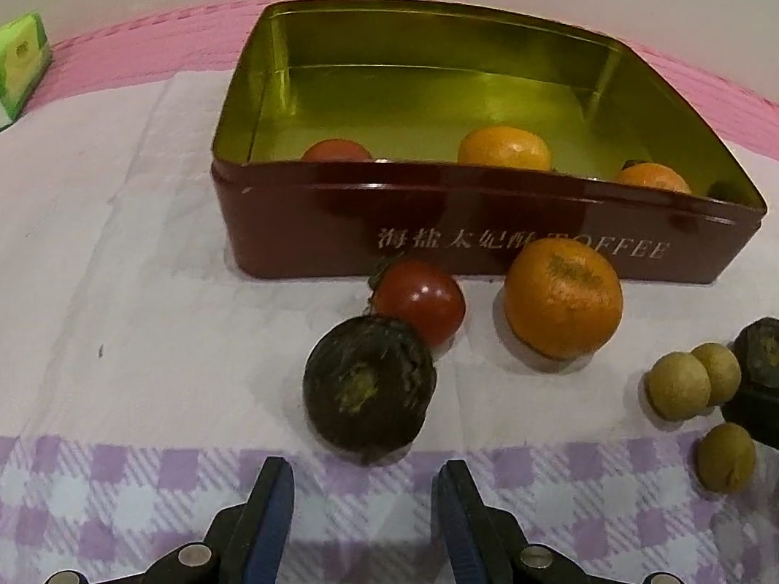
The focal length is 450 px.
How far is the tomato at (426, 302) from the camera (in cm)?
13.9
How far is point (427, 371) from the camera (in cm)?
11.6
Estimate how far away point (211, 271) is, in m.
0.160
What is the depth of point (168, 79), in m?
0.241
